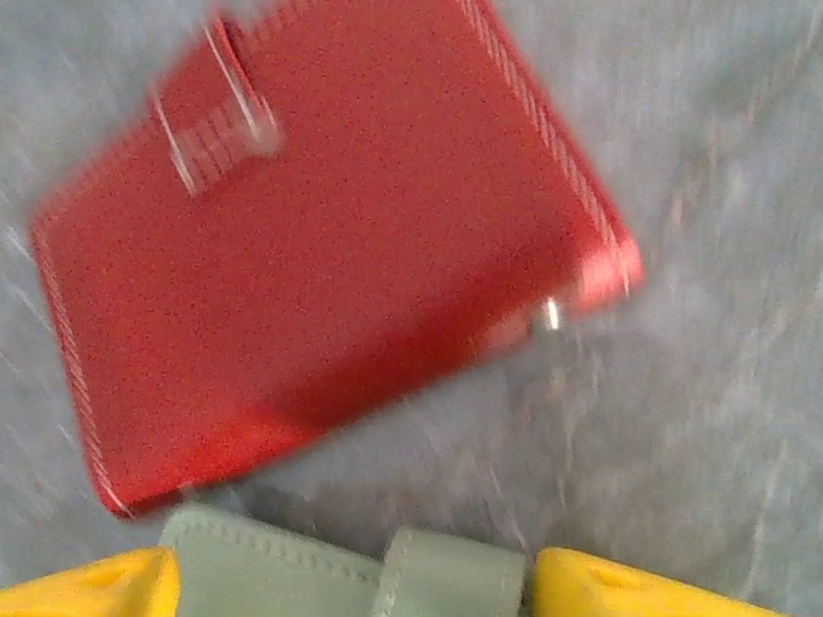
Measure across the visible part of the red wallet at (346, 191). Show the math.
True span ~ 10.4 cm
Edge pixels: (57, 328), (546, 97)
Apparent span = sqrt((546 - 57)**2 + (328 - 97)**2) = 541 px
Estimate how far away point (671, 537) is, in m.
0.093
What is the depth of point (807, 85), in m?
0.091
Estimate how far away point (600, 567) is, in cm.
8.3
